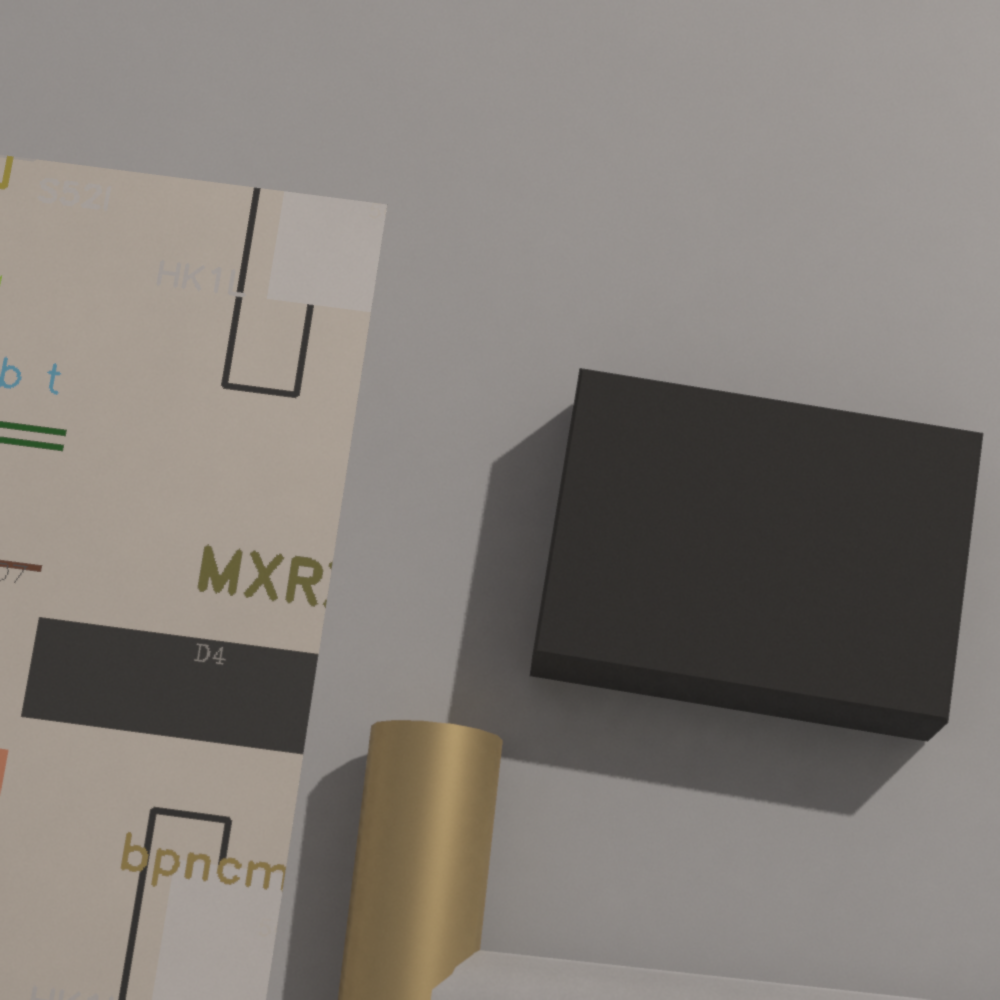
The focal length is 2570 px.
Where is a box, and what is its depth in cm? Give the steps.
Position in the image: (759, 555)
Edges: (554, 521), (964, 588)
Size in pixels = sqrt((964 - 554)**2 + (588 - 521)**2) = 415 px
Real size ~ 8.4 cm
Depth = focal length * real size / size in pixels = 2570 * 8.4 / 415 = 52.0 cm
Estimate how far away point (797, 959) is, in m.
0.525
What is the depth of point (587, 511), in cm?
52.2
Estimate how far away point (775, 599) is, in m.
0.518
